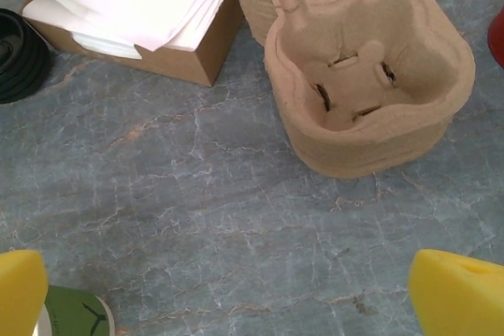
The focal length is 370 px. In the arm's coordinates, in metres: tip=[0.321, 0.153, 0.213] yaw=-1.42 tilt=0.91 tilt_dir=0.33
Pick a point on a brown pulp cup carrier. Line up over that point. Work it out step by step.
Brown pulp cup carrier: pixel (361, 86)
Going straight down, the gripper lands at: (289, 286)
Offset right in the picture ~ 0.063 m
Offset up in the picture ~ 0.122 m
Picture right, in the arm's axes = (cos(yaw), sin(yaw)) = (cos(-1.42), sin(-1.42)) = (0.150, -0.989)
Picture up, in the arm's axes = (-sin(yaw), cos(yaw)) = (0.989, 0.150)
Move = offset right * picture right + offset up * picture up = 0.063 * (0.150, -0.989) + 0.122 * (0.989, 0.150) = (0.130, -0.044) m
New position = tip + move = (0.321, 0.153) + (0.130, -0.044) = (0.451, 0.109) m
Distance to move = sqrt(0.130**2 + (-0.044)**2) = 0.137 m
Lined up before moving (within 0.02 m)? 0.137 >= 0.02, so no
